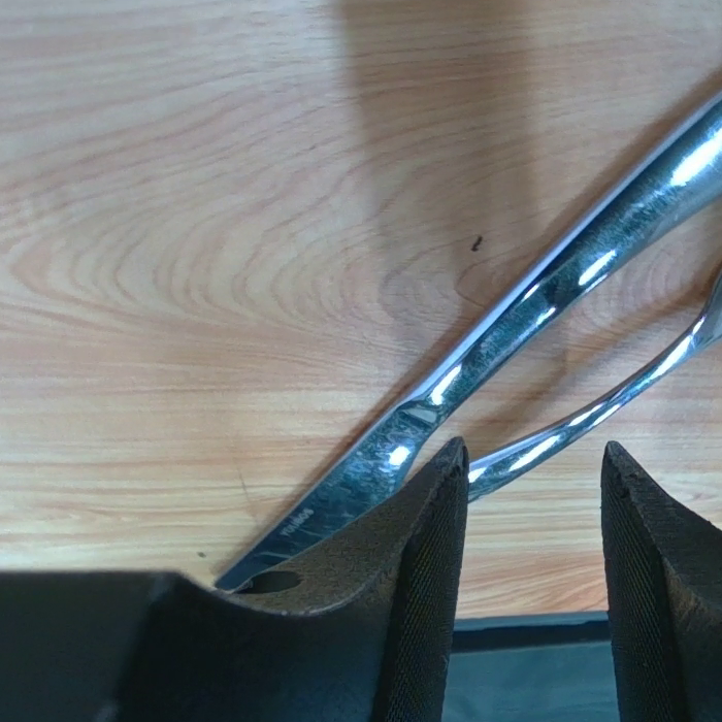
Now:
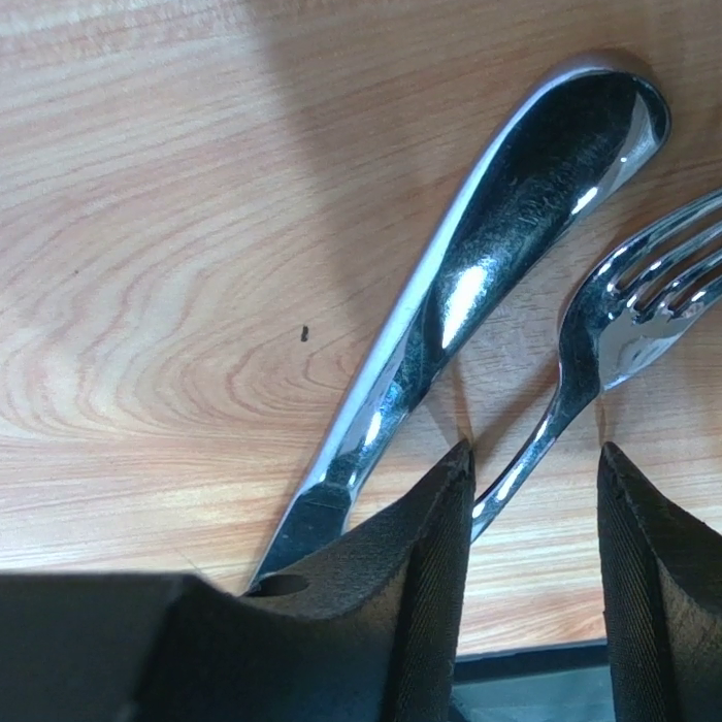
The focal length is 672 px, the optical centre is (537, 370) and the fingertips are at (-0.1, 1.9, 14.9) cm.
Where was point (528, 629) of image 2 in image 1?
[521, 594]
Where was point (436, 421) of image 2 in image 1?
[547, 350]
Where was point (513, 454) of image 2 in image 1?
[602, 392]
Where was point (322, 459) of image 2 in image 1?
[427, 379]
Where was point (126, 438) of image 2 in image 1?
[257, 326]
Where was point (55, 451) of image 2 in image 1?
[182, 330]
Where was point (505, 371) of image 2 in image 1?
[623, 309]
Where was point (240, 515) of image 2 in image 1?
[319, 428]
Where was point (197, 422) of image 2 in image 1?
[334, 319]
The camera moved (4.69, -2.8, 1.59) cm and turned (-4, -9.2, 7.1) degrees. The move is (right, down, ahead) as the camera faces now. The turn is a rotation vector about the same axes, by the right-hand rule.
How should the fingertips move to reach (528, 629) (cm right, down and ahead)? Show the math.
Same point in image 1: (521, 594)
Lens distortion: small
Corrected for the turn = (521, 594) rotated by (4, 9.2, -7.1) degrees = (653, 539)
Shift in x = 653 - 528 = 125 px
Pixels from centre = 653 - 537 = 116 px
Depth = (focal length · move right - pixels from centre · move ahead) / shift = (672 · 4.69 - 116 · 1.59) / 125 = (3151.68 - 184.44) / 125 = 2967.24 / 125 = 23.7 cm
Right of the camera = (x - centre x) · depth / focal length = (528 - 537) · 23.7 / 672 = -0.3 cm
Down from the camera = (y - centre y) · depth / focal length = (629 - 370) · 23.7 / 672 = 9.1 cm
From the fingertips = (right, down, depth) - fingertips = (-0.3, 9.1, 23.7) - (-0.1, 1.9, 14.9) = (-0.2, 7.2, 8.8) cm
Is that point where the fingertips would close? no
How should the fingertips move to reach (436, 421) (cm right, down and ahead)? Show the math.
Same point in image 1: (547, 350)
Lens distortion: small
Corrected for the turn = (547, 350) rotated by (4, 9.2, -7.1) degrees = (651, 294)
Shift in x = 651 - 436 = 215 px
Pixels from centre = 651 - 537 = 114 px
Depth = (focal length · move right - pixels from centre · move ahead) / shift = (672 · 4.69 - 114 · 1.59) / 215 = (3151.68 - 181.26) / 215 = 2970.42 / 215 = 13.8 cm
Right of the camera = (x - centre x) · depth / focal length = (436 - 537) · 13.8 / 672 = -2.1 cm
Down from the camera = (y - centre y) · depth / focal length = (421 - 370) · 13.8 / 672 = 1.0 cm
From the fingertips = (right, down, depth) - fingertips = (-2.1, 1.0, 13.8) - (-0.1, 1.9, 14.9) = (-2.0, -0.9, -1.1) cm
Is that point where the fingertips would close? maybe
